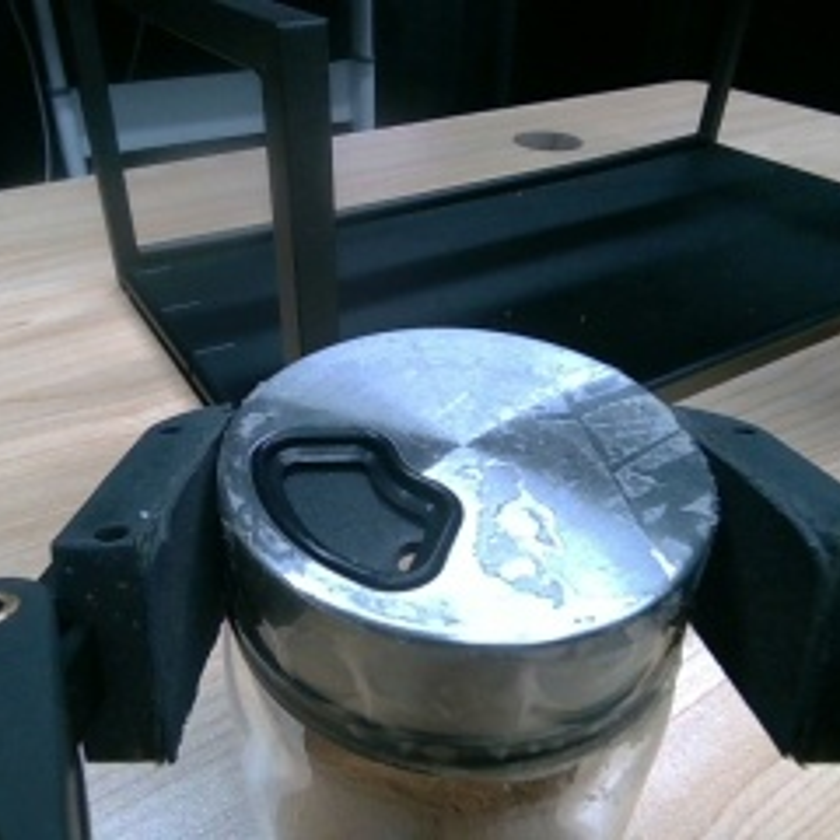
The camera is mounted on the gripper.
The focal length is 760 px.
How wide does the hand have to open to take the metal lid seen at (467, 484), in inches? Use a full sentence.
The metal lid seen at (467, 484) is approximately 1.7 inches in width.
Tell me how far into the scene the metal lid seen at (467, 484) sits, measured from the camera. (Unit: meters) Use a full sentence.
Along the camera's viewing axis, the metal lid seen at (467, 484) is 0.072 meters out.
